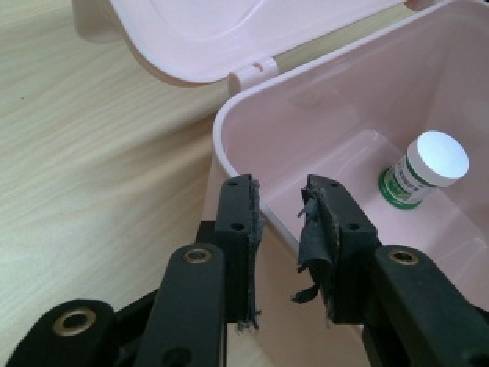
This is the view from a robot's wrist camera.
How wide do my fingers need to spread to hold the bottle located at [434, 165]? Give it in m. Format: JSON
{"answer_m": 0.03}
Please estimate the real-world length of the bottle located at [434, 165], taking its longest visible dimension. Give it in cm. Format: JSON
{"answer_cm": 6}
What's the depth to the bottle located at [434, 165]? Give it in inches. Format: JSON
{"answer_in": 9}
